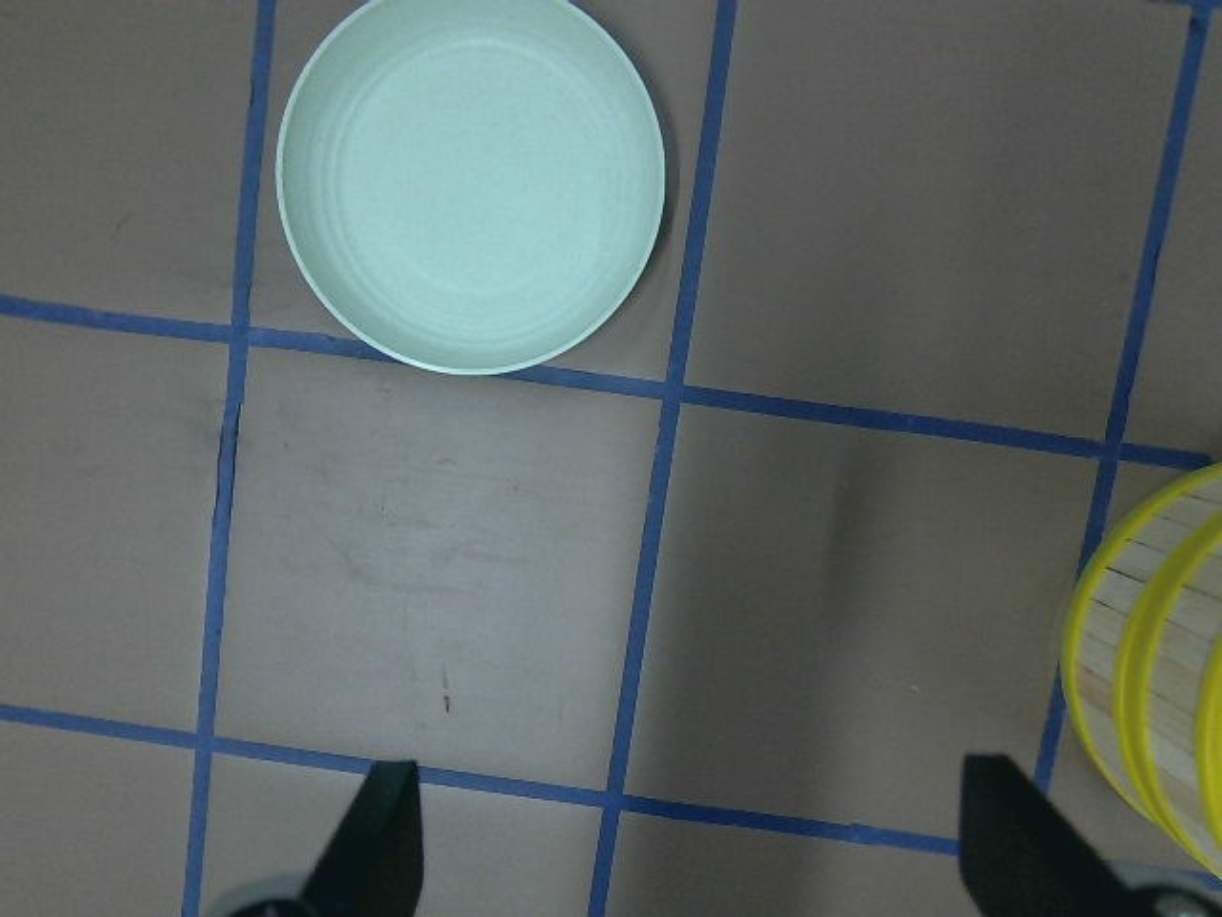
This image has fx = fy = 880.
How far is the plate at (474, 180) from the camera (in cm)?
45.8
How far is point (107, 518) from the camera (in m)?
0.51
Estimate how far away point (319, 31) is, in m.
0.47
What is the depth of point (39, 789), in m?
0.53
